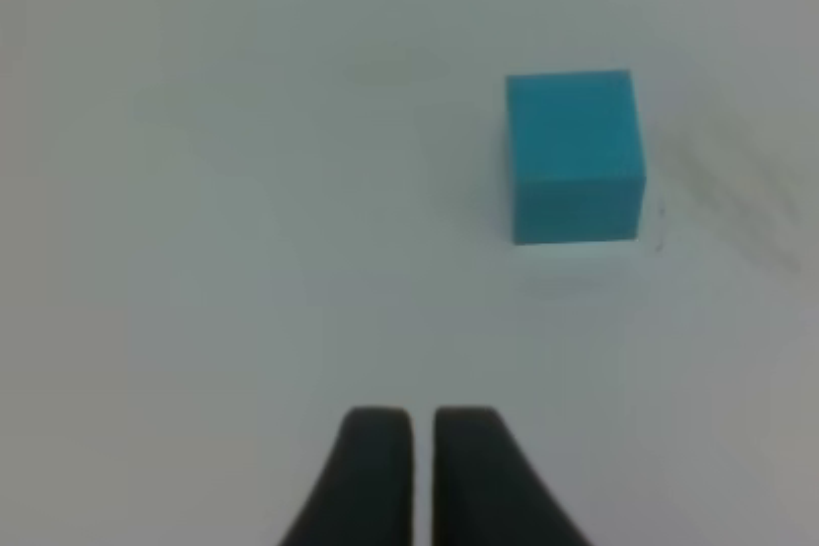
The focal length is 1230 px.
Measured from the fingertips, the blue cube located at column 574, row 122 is 10 inches away.
